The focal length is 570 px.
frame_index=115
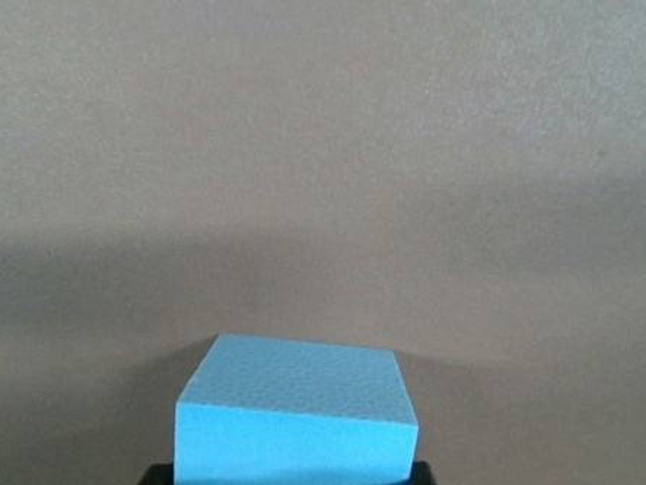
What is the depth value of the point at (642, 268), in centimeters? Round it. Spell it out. Eighteen centimetres.
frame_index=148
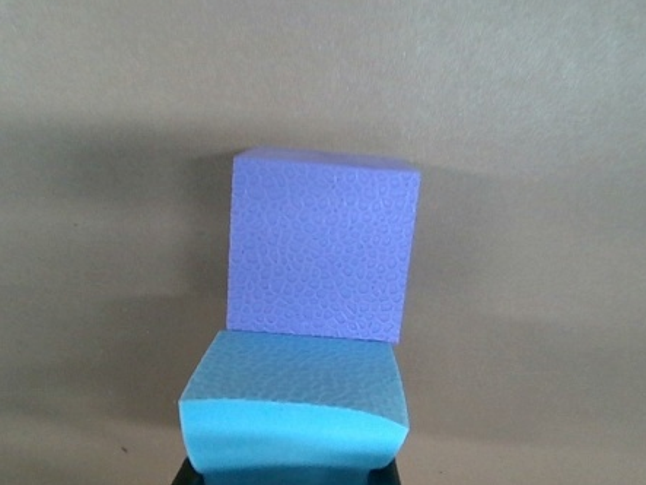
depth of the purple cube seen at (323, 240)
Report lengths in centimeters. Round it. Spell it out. Eighteen centimetres.
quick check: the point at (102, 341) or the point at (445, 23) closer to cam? The point at (445, 23).
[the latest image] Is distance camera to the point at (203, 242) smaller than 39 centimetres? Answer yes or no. Yes.
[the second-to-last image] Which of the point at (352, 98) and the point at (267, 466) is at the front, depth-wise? The point at (267, 466).
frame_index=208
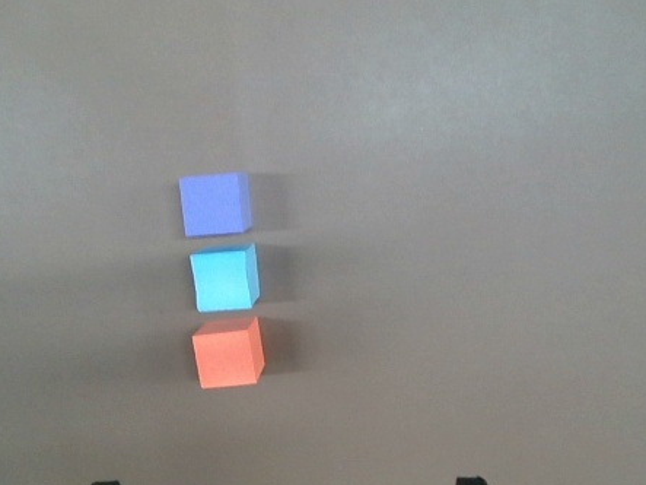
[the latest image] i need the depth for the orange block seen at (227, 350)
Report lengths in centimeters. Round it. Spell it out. Sixty centimetres.
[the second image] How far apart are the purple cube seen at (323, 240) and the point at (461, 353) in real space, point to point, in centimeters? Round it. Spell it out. Eleven centimetres.
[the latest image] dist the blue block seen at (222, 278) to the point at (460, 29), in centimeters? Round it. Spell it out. Thirty-five centimetres.
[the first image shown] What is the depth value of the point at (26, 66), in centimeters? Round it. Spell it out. Seventeen centimetres.
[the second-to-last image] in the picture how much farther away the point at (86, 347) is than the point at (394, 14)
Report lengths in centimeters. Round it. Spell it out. Four centimetres.
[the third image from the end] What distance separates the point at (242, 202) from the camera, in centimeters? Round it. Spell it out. Eighteen centimetres.
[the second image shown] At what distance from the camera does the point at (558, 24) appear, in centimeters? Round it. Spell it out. Twenty-two centimetres.
